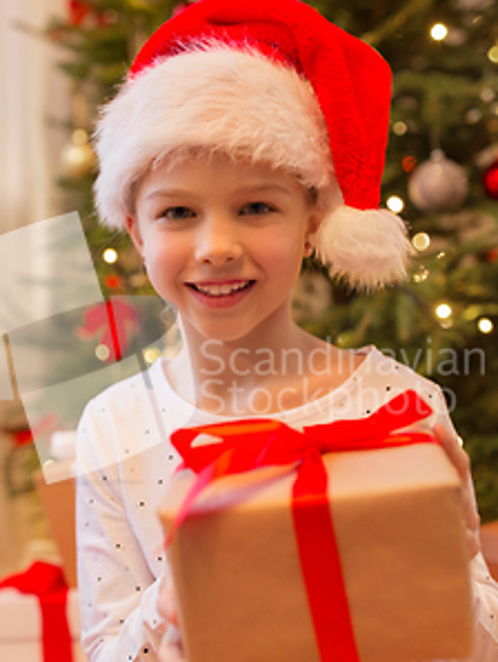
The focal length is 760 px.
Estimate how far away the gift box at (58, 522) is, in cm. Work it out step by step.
Edges: (68, 477), (70, 587)
Actual size ≈ 21.3 cm
Apparent size = √((70 - 68)² + (587 - 477)²) = 110 px
Depth = focal length × actual size / apparent size = 760 × 21.3 / 110 = 147.2 cm
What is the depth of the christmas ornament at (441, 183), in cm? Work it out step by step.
Edges: (437, 148), (437, 211)
Actual size ≈ 13.2 cm
Apparent size = 211 - 148 = 63 px
Depth = focal length × actual size / apparent size = 760 × 13.2 / 63 = 159.2 cm
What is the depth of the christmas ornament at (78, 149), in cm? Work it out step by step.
Edges: (78, 128), (78, 175)
Actual size ≈ 11.5 cm
Apparent size = 175 - 128 = 47 px
Depth = focal length × actual size / apparent size = 760 × 11.5 / 47 = 186.0 cm
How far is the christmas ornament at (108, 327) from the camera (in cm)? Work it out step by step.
Edges: (85, 310), (128, 340)
Actual size ≈ 7.6 cm
Apparent size = √((128 - 85)² + (340 - 310)²) = 52 px
Depth = focal length × actual size / apparent size = 760 × 7.6 / 52 = 111.1 cm
